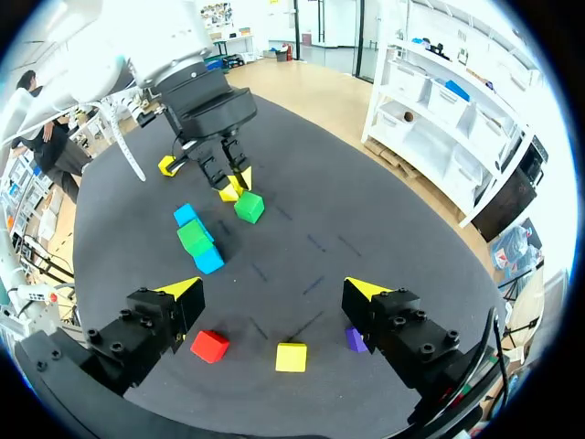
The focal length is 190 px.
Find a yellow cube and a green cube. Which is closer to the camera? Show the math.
Yellow cube: pixel (291, 354), depth: about 15.9 cm
Green cube: pixel (249, 208), depth: about 26.2 cm
Depths: 15.9 < 26.2
Answer: yellow cube
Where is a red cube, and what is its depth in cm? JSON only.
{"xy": [210, 347], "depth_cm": 16.3}
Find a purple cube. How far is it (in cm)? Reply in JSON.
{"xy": [356, 343], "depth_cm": 15.8}
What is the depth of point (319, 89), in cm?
220.9
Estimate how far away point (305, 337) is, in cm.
19.3
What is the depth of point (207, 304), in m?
0.219
